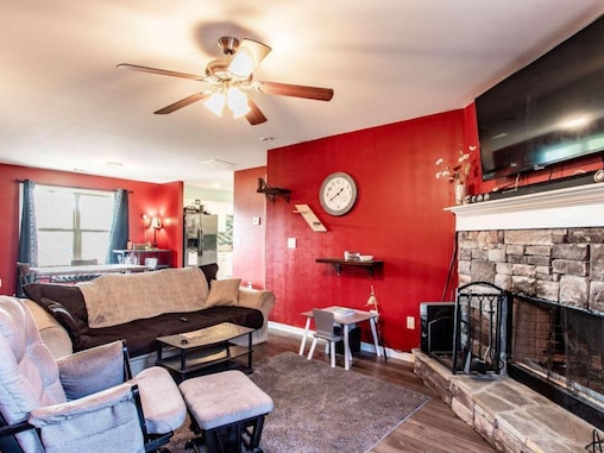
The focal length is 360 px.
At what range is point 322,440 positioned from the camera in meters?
2.17

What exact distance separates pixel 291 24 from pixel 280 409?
2.52 metres

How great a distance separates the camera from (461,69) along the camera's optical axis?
2646 millimetres

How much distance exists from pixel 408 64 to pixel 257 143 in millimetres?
2451

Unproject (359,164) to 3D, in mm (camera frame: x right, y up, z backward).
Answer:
(642, 690, -4061)

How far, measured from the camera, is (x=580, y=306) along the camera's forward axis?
206 cm

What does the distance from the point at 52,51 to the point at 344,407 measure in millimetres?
3164

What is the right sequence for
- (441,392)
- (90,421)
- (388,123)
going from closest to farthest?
1. (90,421)
2. (441,392)
3. (388,123)

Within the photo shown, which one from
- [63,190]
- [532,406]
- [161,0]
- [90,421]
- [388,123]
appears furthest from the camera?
[63,190]

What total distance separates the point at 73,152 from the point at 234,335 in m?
4.04

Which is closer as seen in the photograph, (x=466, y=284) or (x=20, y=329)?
(x=20, y=329)

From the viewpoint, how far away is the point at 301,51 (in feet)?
7.80

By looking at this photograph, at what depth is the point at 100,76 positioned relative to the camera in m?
2.71

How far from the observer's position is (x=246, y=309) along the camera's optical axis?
3.92m

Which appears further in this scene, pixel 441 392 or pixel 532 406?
pixel 441 392

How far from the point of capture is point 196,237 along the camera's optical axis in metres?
7.84

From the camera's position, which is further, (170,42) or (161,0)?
(170,42)

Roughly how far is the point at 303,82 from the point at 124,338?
8.35 ft

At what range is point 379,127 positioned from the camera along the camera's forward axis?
12.8 feet

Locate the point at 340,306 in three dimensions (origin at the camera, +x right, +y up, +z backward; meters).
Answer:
(0.45, -0.93, -4.16)

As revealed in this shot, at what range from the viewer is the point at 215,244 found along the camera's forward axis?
326 inches

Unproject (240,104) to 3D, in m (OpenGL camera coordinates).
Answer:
(-0.41, 0.82, -2.40)

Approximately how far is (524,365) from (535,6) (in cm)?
225
